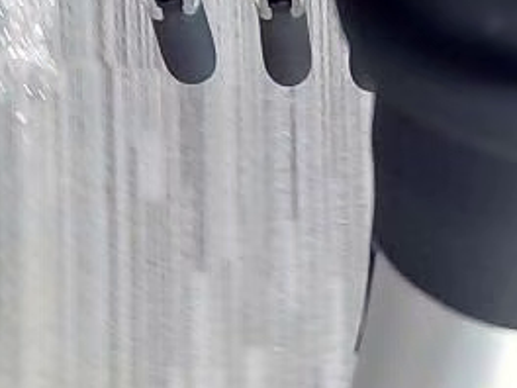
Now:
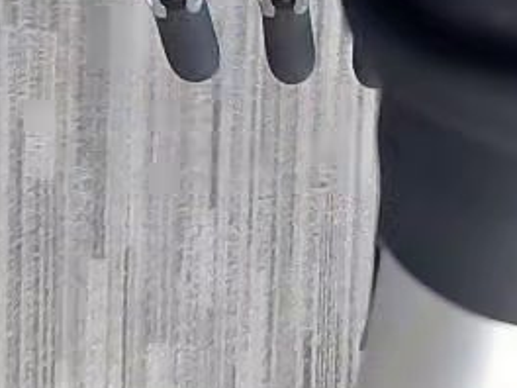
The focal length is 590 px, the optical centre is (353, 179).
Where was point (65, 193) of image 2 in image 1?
[174, 212]
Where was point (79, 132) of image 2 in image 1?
[182, 157]
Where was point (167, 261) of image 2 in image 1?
[257, 270]
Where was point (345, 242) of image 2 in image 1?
hidden
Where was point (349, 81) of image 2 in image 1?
hidden
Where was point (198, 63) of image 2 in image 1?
on the gripper
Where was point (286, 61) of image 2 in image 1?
on the gripper
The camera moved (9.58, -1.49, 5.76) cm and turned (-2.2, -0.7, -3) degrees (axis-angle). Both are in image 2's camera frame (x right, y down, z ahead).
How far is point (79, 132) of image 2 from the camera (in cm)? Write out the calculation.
Same point in image 1: (182, 157)
Lens distortion: small
Corrected for the turn = (182, 157) rotated by (2.2, 0.7, 3) degrees = (191, 126)
Disparity in x = 191 − 79 = 112 px
Pixels from centre = 191 − 353 = -162 px
Depth = (focal length × move right − pixels from centre × move ahead) ÷ disparity = (590 × 9.58 − (-162) × 5.76) ÷ 112 = (5652.2 − (-933.12)) ÷ 112 = 6585.32 ÷ 112 = 58.8 cm
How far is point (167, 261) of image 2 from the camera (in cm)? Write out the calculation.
Same point in image 1: (257, 270)
Lens distortion: small
Corrected for the turn = (257, 270) rotated by (2.2, 0.7, 3) degrees = (261, 242)
Disparity in x = 261 − 167 = 94 px
Pixels from centre = 261 − 353 = -92 px
Depth = (focal length × move right − pixels from centre × move ahead) ÷ disparity = (590 × 9.58 − (-92) × 5.76) ÷ 94 = (5652.2 − (-529.92)) ÷ 94 = 6182.12 ÷ 94 = 65.8 cm
